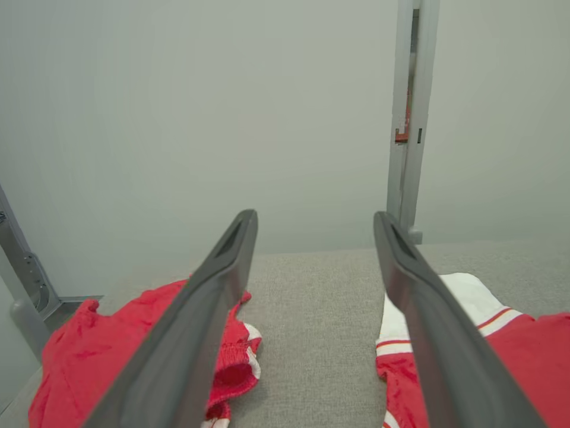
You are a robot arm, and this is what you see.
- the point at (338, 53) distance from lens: 23 in
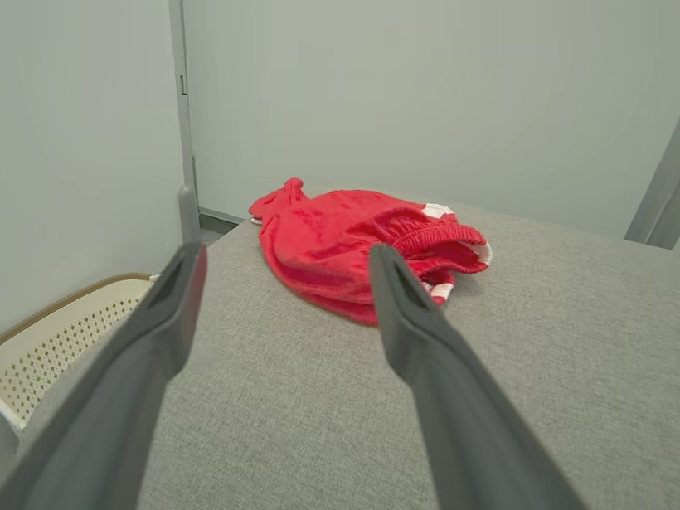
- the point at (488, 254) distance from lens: 14 in
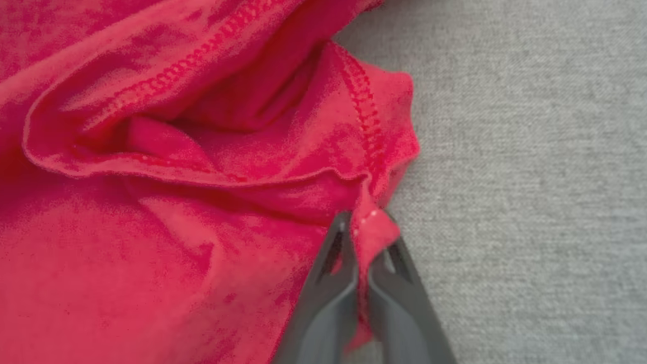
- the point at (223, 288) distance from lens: 4 in
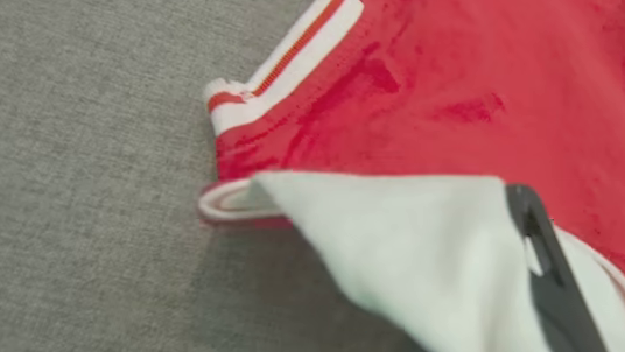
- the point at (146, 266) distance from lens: 6 in
